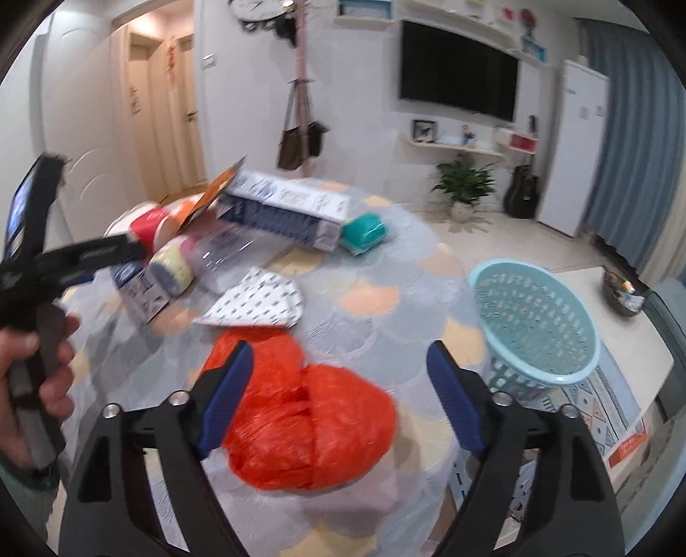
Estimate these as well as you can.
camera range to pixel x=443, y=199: 78.1 inches
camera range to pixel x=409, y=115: 60.7 inches
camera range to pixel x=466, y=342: 7.8 inches
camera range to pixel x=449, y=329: 8.3 inches
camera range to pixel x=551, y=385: 9.1 inches
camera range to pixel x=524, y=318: 17.6 inches
